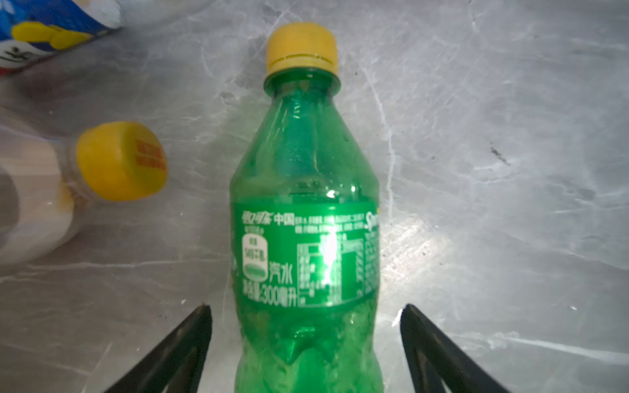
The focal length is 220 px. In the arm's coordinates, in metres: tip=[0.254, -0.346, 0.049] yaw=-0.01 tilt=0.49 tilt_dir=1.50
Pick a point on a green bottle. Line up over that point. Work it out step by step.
Green bottle: at (305, 210)
Going straight down, the gripper lands at: (302, 288)
Gap right in the picture ≈ -0.001 m
Gap up in the picture ≈ 0.045 m
Picture right, in the arm's axes = (cos(yaw), sin(yaw)) = (cos(-0.01), sin(-0.01)) = (1.000, -0.010)
Picture up, in the arm's axes = (-sin(yaw), cos(yaw)) = (0.010, 1.000)
Move = gap right * picture right + gap up * picture up = -0.001 * (1.000, -0.010) + 0.045 * (0.010, 1.000) = (-0.001, 0.045) m
Target = tip + move = (0.254, -0.346) + (-0.001, 0.045) = (0.253, -0.301) m
Distance to move = sqrt((-0.001)^2 + 0.045^2) = 0.045 m
Lined up to begin with (within 0.02 m)? 0.045 >= 0.02, so no
